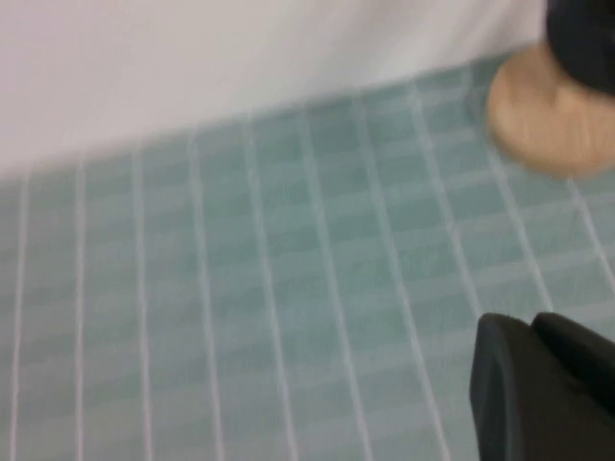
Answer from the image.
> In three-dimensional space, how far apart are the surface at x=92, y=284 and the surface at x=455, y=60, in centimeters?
It's about 37.3 cm.
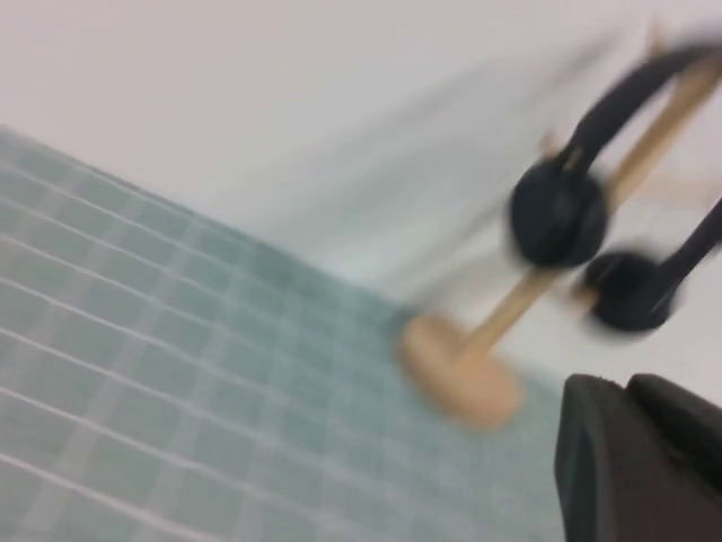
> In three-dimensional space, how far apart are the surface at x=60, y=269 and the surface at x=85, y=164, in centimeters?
It's about 16.0 cm.
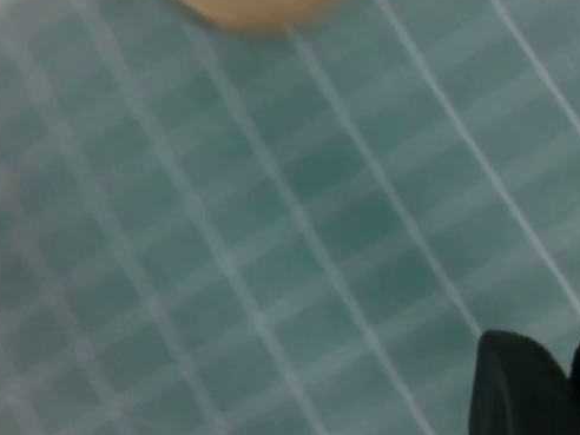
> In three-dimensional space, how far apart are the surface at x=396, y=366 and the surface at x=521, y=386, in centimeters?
It's about 20.0 cm.
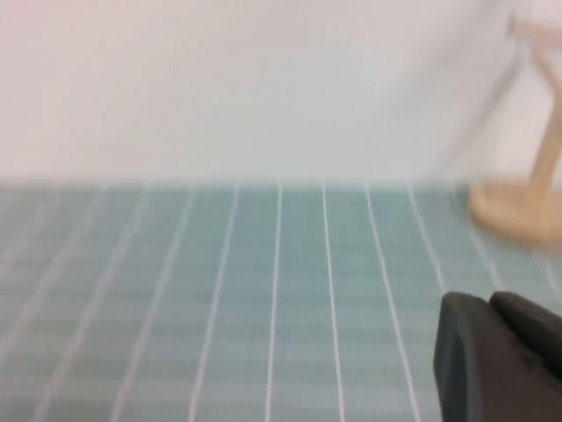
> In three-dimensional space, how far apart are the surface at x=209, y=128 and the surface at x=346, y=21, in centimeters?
It's about 18.8 cm.
